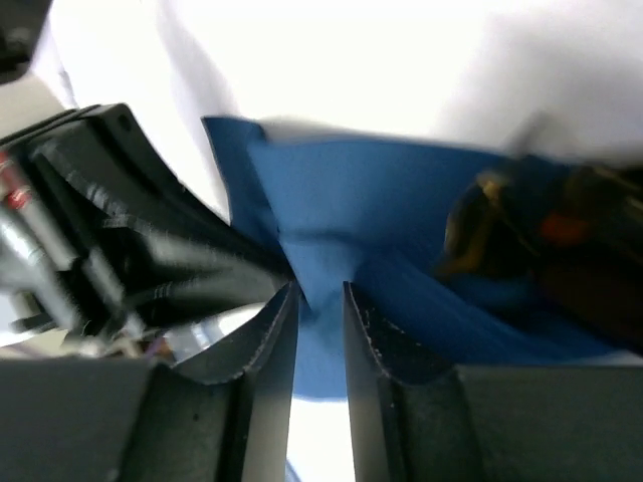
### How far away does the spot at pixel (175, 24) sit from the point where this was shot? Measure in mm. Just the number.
208

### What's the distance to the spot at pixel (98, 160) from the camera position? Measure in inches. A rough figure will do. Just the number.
6

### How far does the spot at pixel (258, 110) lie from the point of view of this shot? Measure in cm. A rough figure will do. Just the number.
17

